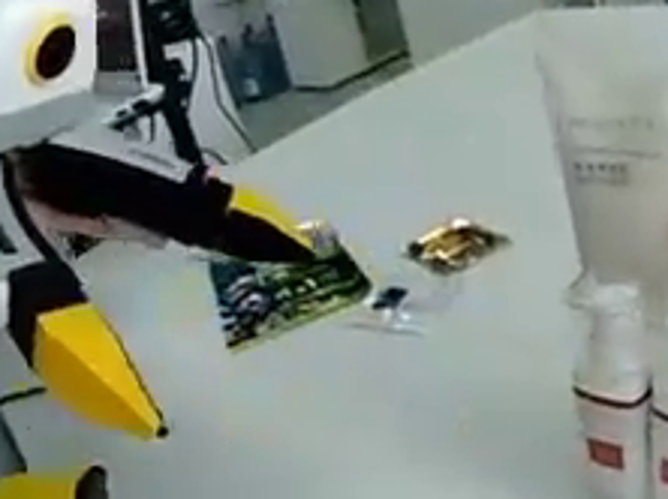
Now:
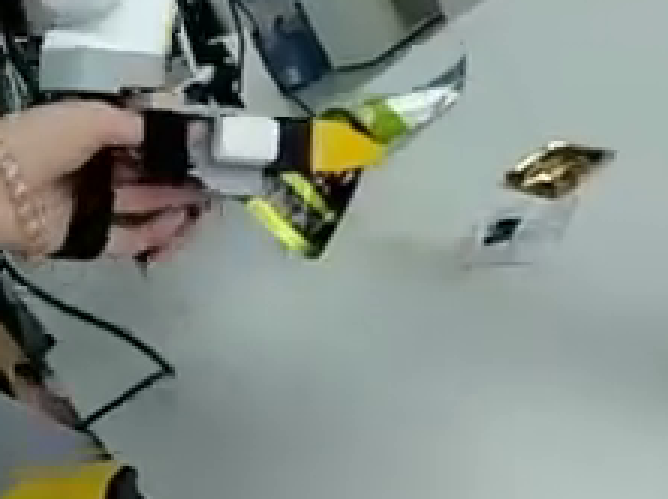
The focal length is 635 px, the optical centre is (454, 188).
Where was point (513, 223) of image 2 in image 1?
[400, 293]
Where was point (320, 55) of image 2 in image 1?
[282, 71]
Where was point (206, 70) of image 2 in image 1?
[156, 87]
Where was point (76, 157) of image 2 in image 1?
moved
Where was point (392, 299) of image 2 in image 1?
[284, 345]
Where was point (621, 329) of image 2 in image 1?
[473, 411]
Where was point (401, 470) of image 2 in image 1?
out of view
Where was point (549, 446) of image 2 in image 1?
out of view
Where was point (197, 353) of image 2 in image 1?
hidden
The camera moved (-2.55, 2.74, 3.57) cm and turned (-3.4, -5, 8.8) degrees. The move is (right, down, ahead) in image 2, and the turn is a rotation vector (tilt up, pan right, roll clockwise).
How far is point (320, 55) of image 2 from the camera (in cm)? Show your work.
Same point in image 1: (282, 71)
Lens distortion: small
Corrected for the turn = (282, 71) rotated by (3.4, 5, -8.8) degrees = (320, 58)
Parallax in y = 58 - 55 = 3 px, too small to triangulate
Depth ≈ 408.4 cm
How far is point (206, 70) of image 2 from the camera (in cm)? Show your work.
Same point in image 1: (156, 87)
Lens distortion: too large to triangulate
Depth ≈ 69.3 cm
